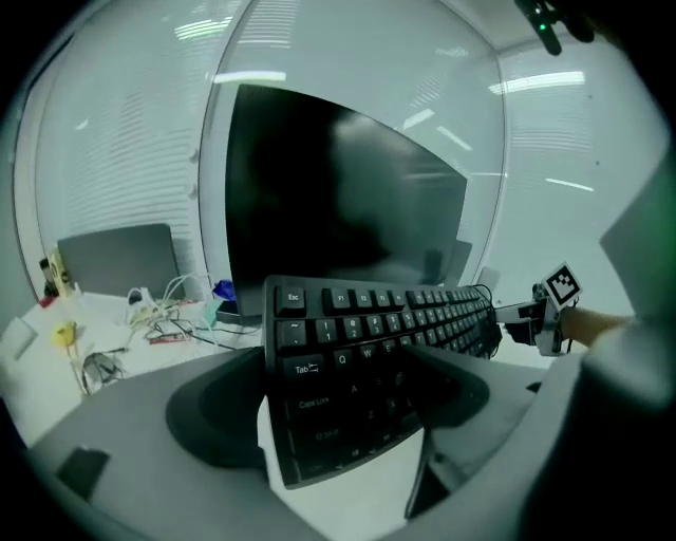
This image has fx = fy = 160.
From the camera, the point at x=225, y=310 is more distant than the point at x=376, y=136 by 10.4 cm.
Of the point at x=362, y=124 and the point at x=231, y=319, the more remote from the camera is the point at x=231, y=319.
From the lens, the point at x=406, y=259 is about 35.3 cm away.
